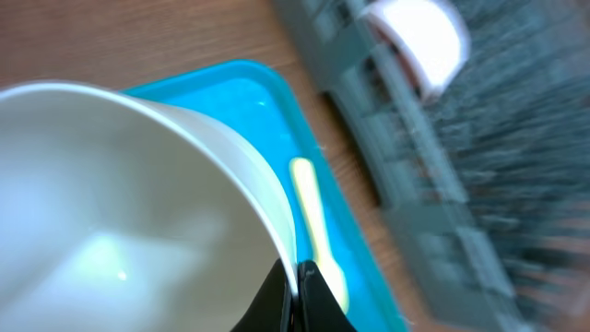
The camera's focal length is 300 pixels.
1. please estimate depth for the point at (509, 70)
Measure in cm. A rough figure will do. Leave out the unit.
45
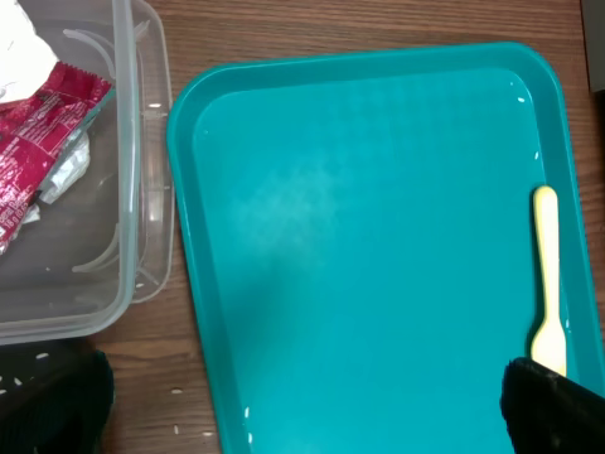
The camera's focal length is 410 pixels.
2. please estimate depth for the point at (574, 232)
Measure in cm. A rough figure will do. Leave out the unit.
32
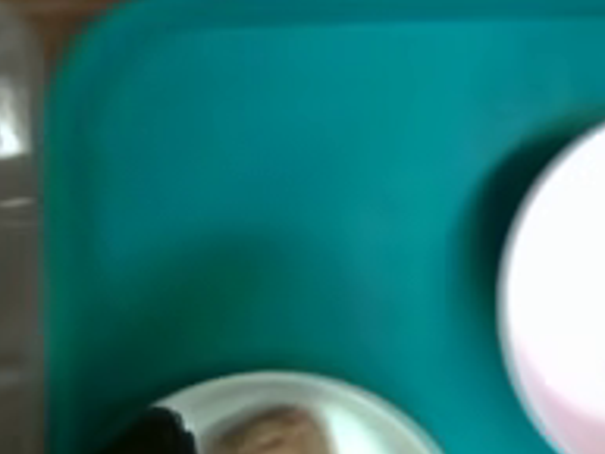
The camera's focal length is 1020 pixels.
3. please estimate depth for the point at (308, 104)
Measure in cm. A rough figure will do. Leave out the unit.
34
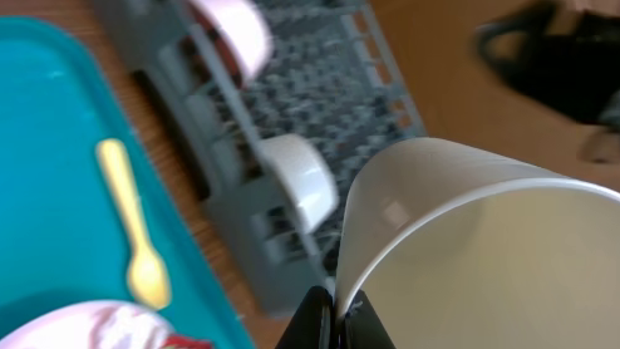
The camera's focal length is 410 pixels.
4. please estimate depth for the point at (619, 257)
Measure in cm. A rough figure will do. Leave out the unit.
10
